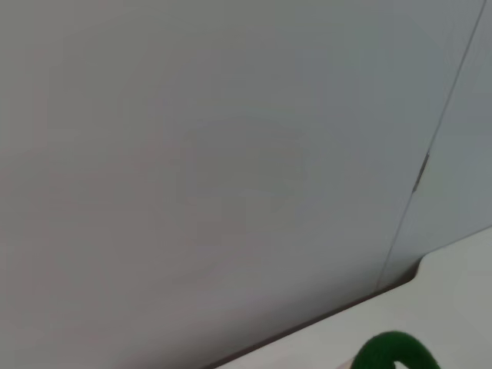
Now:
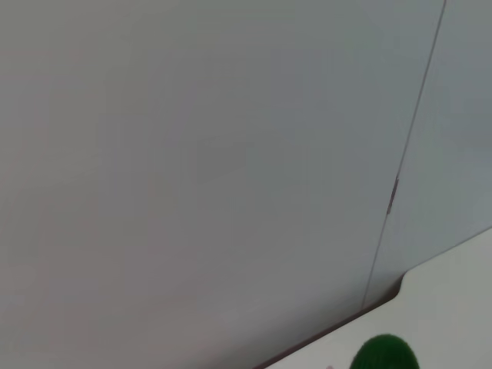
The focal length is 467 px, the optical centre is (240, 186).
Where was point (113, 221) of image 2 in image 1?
[131, 169]
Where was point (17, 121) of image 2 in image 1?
[35, 42]
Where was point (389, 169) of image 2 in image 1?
[421, 143]
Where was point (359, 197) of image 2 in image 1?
[387, 170]
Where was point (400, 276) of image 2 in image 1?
[419, 259]
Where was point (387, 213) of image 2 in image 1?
[413, 190]
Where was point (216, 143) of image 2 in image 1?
[245, 93]
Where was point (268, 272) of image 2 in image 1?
[286, 241]
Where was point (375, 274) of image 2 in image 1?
[393, 254]
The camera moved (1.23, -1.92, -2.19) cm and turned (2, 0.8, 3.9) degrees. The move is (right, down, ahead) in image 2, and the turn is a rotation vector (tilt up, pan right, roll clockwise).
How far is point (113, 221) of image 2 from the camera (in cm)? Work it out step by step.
Same point in image 1: (131, 169)
Lens distortion: small
Corrected for the turn = (131, 169) rotated by (-2, -0.8, -3.9) degrees = (124, 193)
Parallax in y = 193 − 221 = -28 px
Pixels from centre = 193 − 186 = 7 px
Depth = (focal length × move down − pixels from centre × move ahead) / parallax = (467 × (-1.92) − 7 × (-2.19)) / (-28) = (-896.64 − (-15.33)) / (-28) = -881.31 / (-28) = 31.5 cm
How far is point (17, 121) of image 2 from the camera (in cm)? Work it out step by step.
Same point in image 1: (35, 42)
Lens distortion: small
Corrected for the turn = (35, 42) rotated by (-2, -0.8, -3.9) degrees = (20, 73)
Parallax in y = 73 − 121 = -48 px
Pixels from centre = 73 − 186 = -113 px
Depth = (focal length × move down − pixels from centre × move ahead) / parallax = (467 × (-1.92) − (-113) × (-2.19)) / (-48) = (-896.64 − 247.47) / (-48) = -1144.11 / (-48) = 23.8 cm
